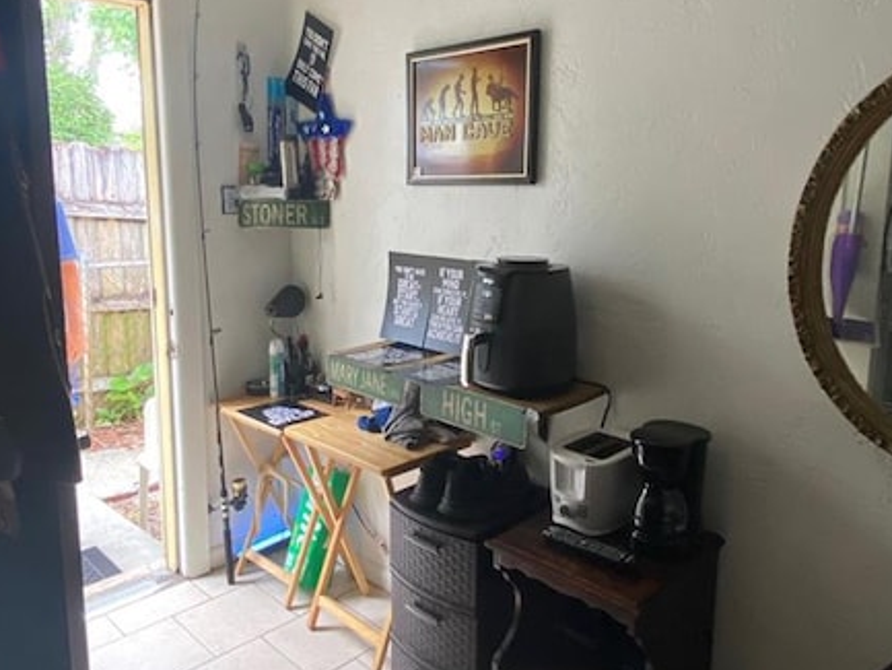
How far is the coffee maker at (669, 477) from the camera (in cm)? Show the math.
Opposite edges: (669, 420), (669, 550)
Real span ≈ 29.2 cm
Apparent span = 550 - 420 = 130 px
Focal length ≈ 730 px
Distance = focal length · real span / apparent span = 730 · 29.2 / 130 = 164.0 cm
